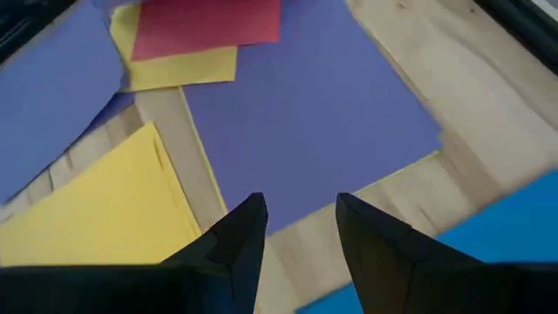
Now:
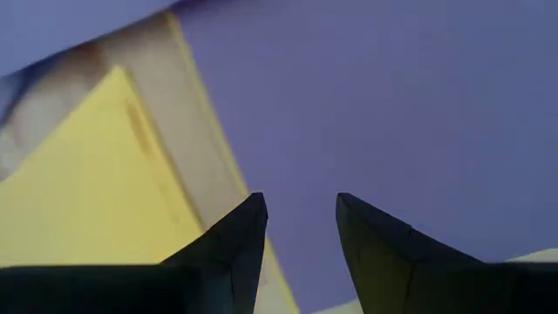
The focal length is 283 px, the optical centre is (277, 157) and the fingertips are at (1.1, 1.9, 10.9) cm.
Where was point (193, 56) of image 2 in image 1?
[192, 115]
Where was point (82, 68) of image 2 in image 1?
[126, 122]
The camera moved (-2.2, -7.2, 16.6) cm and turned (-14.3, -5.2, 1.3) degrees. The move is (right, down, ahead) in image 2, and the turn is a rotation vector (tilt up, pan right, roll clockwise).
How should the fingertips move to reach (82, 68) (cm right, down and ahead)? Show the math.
Same point in image 1: (126, 122)
Lens distortion: small
Without the rotation = (126, 122) rotated by (14.3, 5.2, -1.3) degrees = (148, 53)
Parallax in x = 148 - 82 = 66 px
Pixels from centre = 148 - 277 = -129 px
Depth = (focal length * move right - pixels from centre * move ahead) / parallax = (283 * (-2.2) - (-129) * 16.6) / 66 = (-622.6 - (-2141.4)) / 66 = 1518.8 / 66 = 23.0 cm
Right of the camera ~ -16.1 cm
Down from the camera ~ -7.4 cm
Offset = (right, down, depth) - fingertips = (-16.1, -7.4, 23.0) - (1.1, 1.9, 10.9) = (-17.2, -9.3, 12.1) cm
If I closed now, would that point be between the fingertips? no
